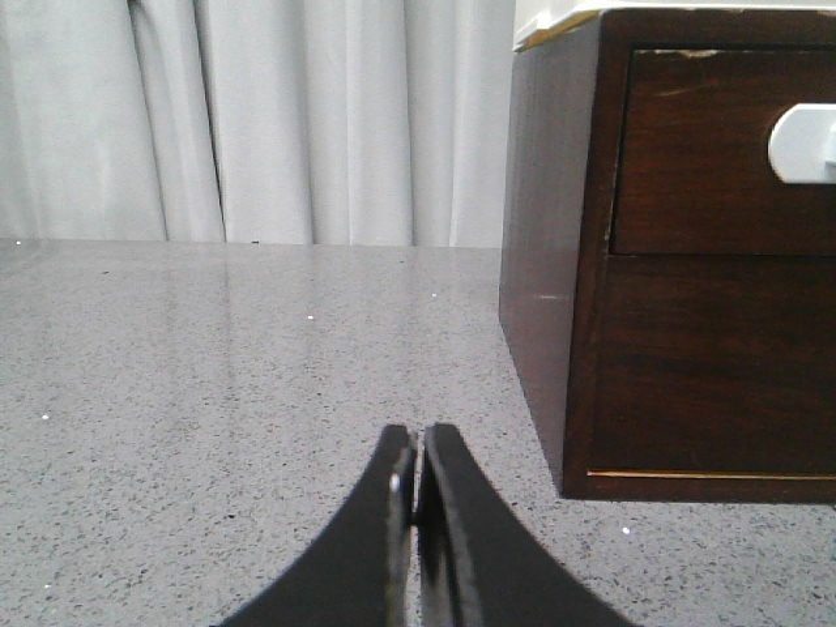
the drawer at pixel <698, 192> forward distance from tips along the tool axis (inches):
6.1
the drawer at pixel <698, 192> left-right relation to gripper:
right
